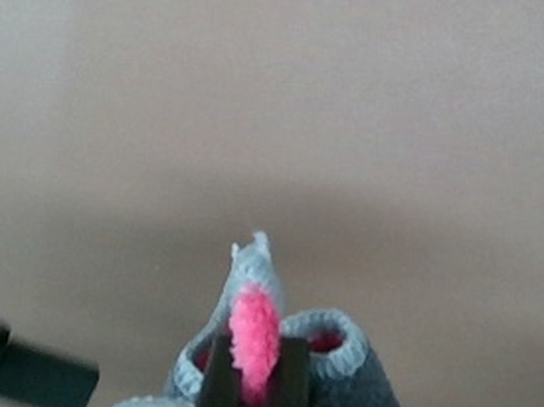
Question: Find out if the point at column 97, row 135 is farther than 40 cm from the camera
Answer yes or no.
Answer: Yes.

Question: Estimate how far from the lens the point at column 141, row 40 is. Report lengths in centimeters. Round it.
Answer: 56

Question: Can you estimate how far the point at column 311, row 89 is from the point at column 97, row 135, in centimeters? Round it.
Answer: 18

Question: How far is the point at column 131, row 95 to the point at column 141, row 40, in centimeters? Round it.
Answer: 4

Question: The point at column 420, row 259 nearer to the lens than the point at column 159, row 303? Answer yes or no.
Answer: Yes.

Question: What distance is the point at column 499, row 80 from the camera at, in centimeters? Round it.
Answer: 45

